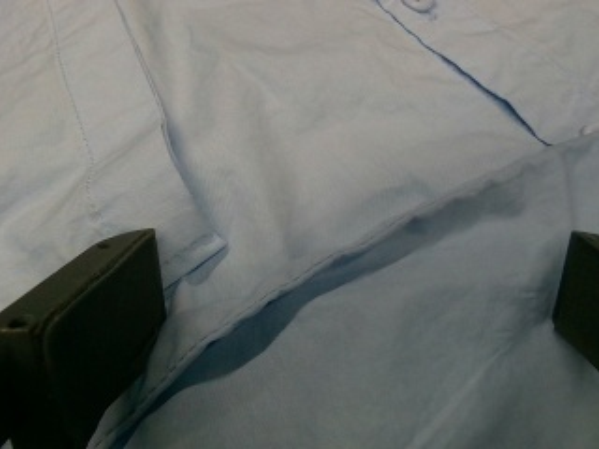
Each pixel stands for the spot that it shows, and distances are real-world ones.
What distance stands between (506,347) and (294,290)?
0.169 feet

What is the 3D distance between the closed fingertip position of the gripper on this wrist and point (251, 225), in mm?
31

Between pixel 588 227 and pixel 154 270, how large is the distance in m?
0.12

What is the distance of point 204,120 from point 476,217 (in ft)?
0.32

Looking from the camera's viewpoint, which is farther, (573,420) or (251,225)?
(251,225)

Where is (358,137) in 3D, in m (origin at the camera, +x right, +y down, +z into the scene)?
(0.022, -0.032, 0.148)

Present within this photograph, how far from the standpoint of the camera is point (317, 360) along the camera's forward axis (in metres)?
0.09

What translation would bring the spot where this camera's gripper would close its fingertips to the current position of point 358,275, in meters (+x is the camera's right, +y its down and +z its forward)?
(-0.001, 0.006, -0.007)

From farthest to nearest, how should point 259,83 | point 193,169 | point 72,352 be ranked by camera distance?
point 259,83
point 193,169
point 72,352

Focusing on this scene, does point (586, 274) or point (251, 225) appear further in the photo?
point (251, 225)

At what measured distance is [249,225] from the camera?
0.385 ft

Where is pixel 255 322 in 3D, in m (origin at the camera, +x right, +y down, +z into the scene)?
(-0.010, 0.023, 0.097)

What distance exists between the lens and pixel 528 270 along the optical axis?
0.324ft

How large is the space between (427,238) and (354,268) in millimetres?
24

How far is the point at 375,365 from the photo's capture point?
90mm

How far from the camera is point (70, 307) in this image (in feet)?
0.21

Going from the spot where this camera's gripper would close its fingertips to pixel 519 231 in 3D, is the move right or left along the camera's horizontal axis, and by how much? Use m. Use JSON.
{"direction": "right", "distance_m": 0.046}

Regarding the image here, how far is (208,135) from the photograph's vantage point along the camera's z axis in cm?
14.3

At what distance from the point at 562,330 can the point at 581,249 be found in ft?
0.07

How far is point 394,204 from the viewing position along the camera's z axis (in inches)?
4.77

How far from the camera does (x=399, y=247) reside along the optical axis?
0.359 ft

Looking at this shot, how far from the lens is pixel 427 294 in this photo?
0.10m

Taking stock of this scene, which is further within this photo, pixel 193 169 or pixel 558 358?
pixel 193 169

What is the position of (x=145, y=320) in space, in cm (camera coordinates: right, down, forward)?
(-3.2, 2.0, 8.8)

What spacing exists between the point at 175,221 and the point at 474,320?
0.08 meters

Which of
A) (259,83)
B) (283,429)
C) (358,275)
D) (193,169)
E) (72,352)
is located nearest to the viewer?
(72,352)

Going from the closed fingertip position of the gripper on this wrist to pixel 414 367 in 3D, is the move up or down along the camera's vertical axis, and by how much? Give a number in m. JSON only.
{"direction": "down", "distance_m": 0.025}
